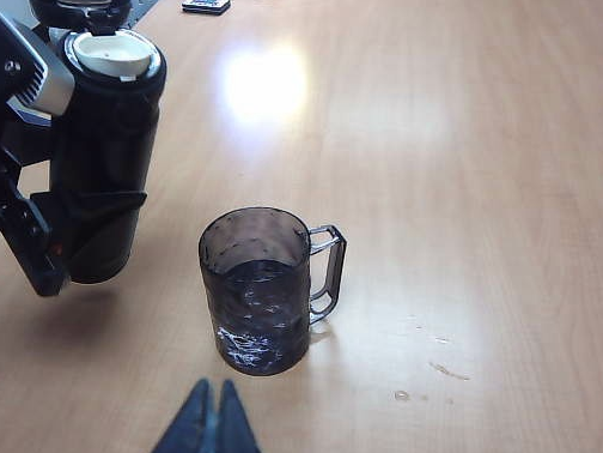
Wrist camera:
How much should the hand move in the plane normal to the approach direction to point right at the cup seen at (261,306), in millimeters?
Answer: 11 mm right and 140 mm down.
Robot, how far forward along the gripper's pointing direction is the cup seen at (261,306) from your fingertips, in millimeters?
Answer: 211 mm.
